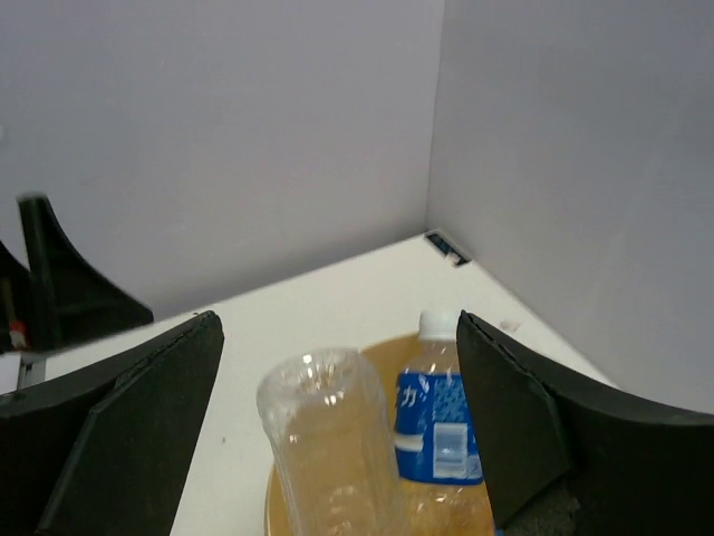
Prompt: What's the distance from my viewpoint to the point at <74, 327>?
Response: Approximately 11.5 inches.

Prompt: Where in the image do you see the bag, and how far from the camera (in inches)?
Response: Not in frame.

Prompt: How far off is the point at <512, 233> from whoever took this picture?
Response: Approximately 26.7 inches.

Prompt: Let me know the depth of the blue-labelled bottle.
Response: Approximately 11.2 inches.

